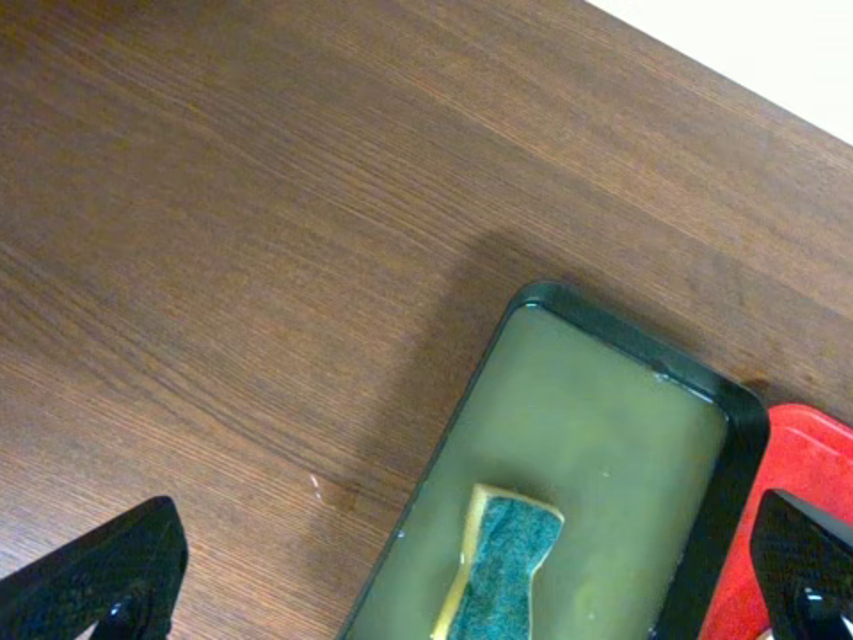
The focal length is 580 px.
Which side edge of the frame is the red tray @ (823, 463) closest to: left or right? right
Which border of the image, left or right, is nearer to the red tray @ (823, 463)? right
